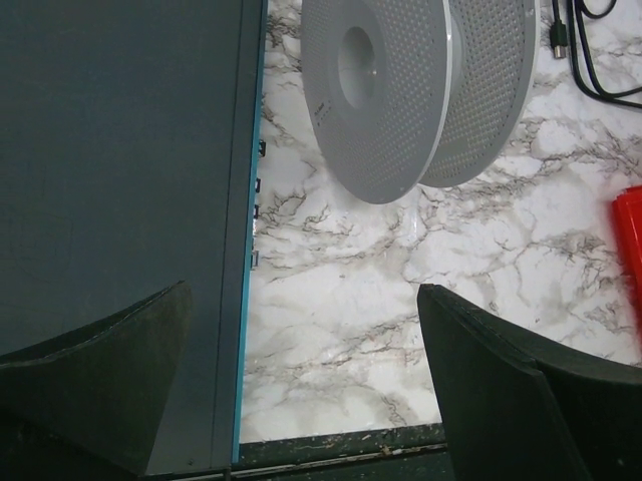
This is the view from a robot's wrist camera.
Prompt: Is the white perforated plastic spool at x=377, y=62 sitting left or right of the fingertips?
Response: right

Prompt: Is the white perforated plastic spool at x=377, y=62 beyond where the jaws end up after a 0.2 m advance along their pointing direction? True or false?
Response: false

